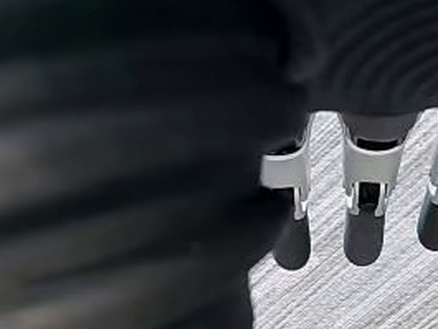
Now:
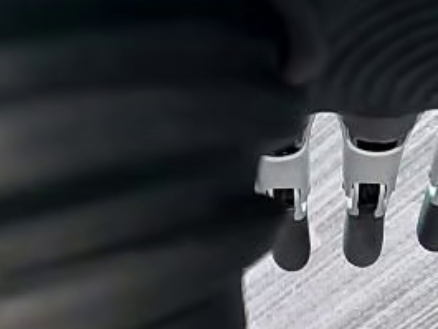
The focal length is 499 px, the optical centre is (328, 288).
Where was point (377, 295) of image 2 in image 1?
[375, 310]
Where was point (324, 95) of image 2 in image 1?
on the gripper
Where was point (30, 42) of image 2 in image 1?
on the gripper
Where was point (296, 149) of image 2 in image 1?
on the gripper
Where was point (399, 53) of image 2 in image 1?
on the gripper
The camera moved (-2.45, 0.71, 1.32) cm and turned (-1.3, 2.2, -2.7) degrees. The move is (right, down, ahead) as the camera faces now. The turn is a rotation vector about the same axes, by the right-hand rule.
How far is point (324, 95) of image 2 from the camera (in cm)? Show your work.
In image 1: it moves with the camera, so can't triangulate
Depth by eye: about 7.7 cm
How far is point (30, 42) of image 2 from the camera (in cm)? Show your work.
In image 1: it moves with the camera, so can't triangulate
Depth by eye: about 3.8 cm
